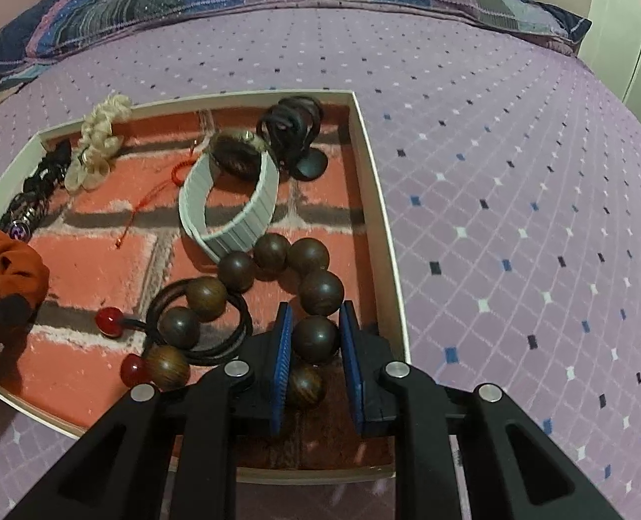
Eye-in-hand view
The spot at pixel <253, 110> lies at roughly 0.220 m from the camera.
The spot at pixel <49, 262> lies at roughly 0.154 m from the camera.
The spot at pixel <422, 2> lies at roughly 0.568 m from the camera.
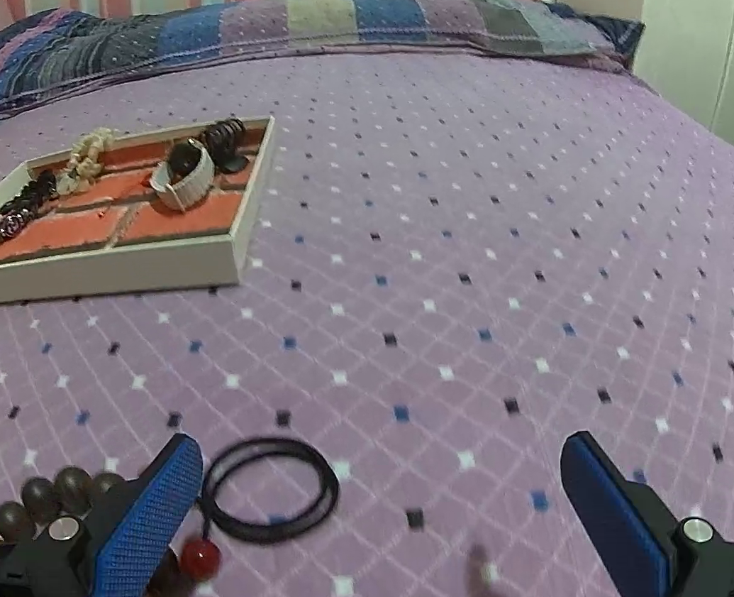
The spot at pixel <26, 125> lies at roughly 0.699 m from the camera.
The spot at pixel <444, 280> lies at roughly 0.274 m from the camera.
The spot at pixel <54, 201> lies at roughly 0.376 m from the camera.
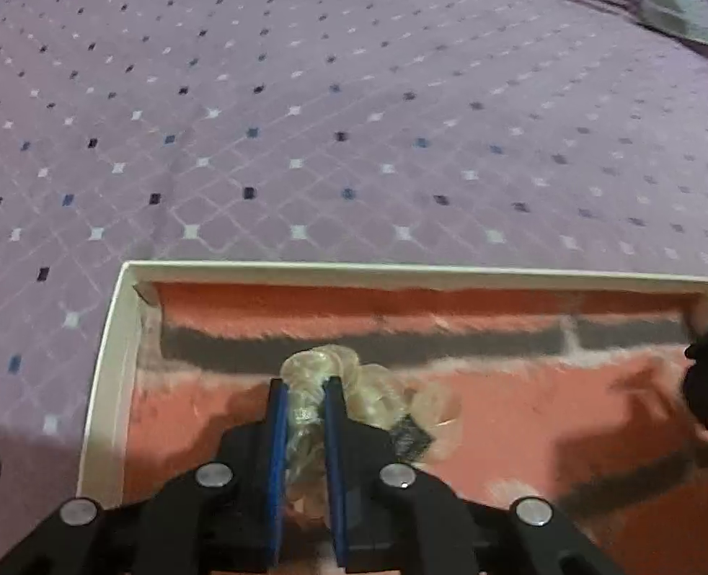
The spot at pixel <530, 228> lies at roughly 0.246 m from the camera.
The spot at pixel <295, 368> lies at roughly 0.137 m from the camera.
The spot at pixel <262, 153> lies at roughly 0.246 m from the camera.
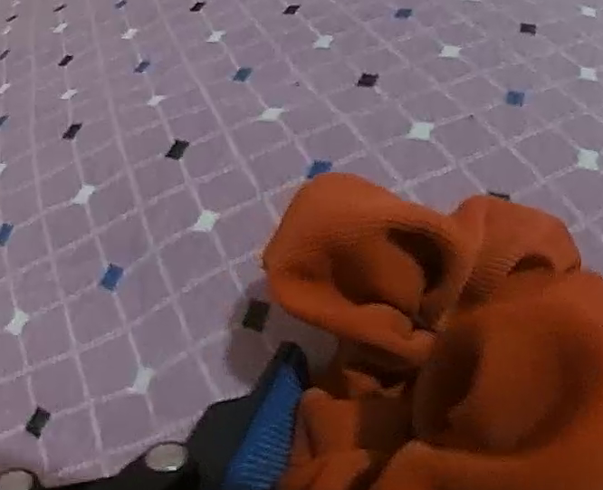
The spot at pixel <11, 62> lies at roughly 0.270 m from the camera.
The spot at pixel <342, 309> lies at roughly 0.096 m from the camera.
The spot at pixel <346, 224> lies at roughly 0.094 m from the camera.
